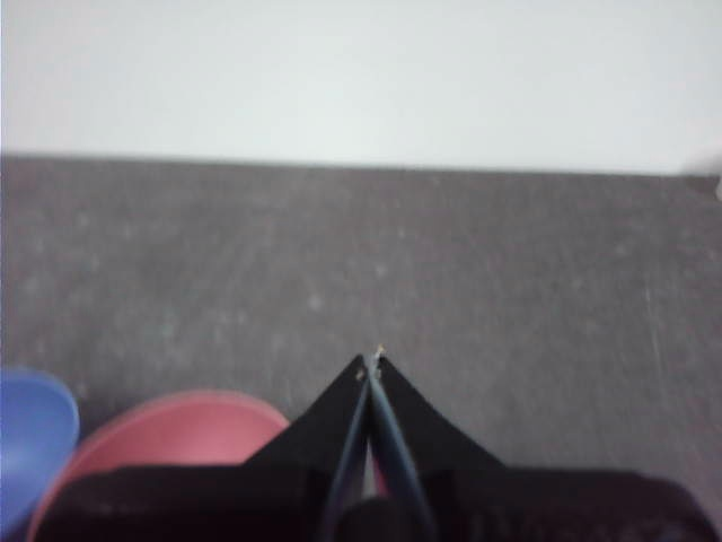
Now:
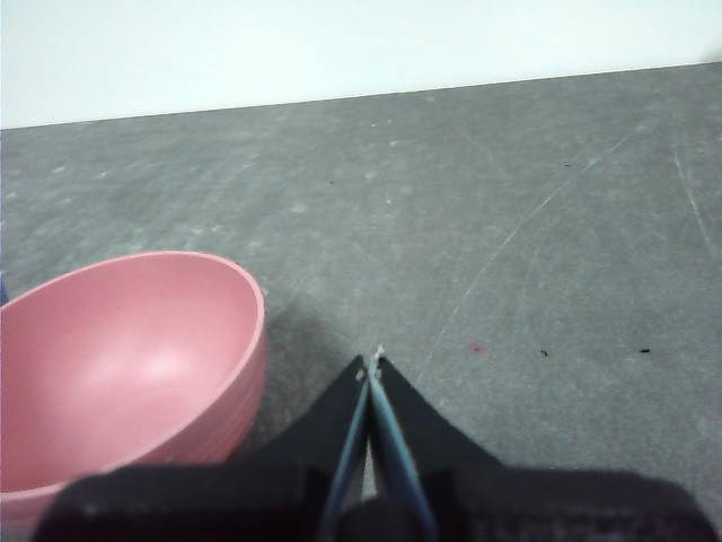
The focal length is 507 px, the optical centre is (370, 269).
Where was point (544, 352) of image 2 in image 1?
hidden
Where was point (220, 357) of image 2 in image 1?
hidden
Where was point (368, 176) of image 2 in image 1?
[378, 271]
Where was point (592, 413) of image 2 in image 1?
out of view
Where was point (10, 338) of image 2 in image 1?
hidden
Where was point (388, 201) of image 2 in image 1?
[396, 305]
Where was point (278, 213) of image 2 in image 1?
[296, 306]
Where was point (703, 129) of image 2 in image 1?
[674, 259]
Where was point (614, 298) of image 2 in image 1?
[584, 445]
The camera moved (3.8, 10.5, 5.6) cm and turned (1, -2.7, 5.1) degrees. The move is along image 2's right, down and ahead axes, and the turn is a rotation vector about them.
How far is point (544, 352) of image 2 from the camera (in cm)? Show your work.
In image 1: hidden, so can't triangulate
Depth: about 28.9 cm
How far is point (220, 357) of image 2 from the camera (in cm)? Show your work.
In image 1: hidden, so can't triangulate
Depth: about 28.4 cm
